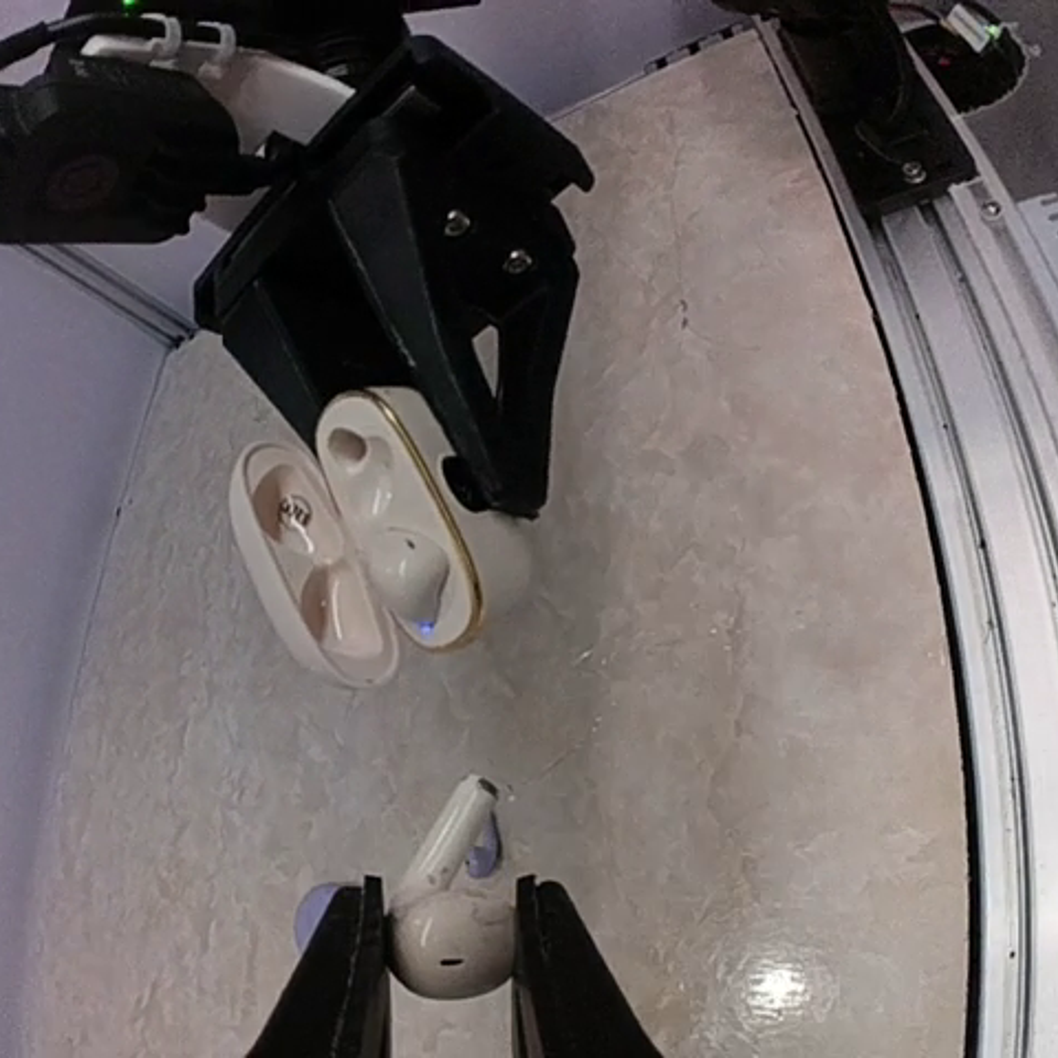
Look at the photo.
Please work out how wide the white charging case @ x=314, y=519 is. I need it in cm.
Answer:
4.3 cm.
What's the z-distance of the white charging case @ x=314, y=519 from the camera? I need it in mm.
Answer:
155 mm.
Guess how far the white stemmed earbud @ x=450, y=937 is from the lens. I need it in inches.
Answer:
3.4 in.
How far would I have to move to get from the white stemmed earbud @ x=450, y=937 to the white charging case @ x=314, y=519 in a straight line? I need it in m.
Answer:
0.090 m.
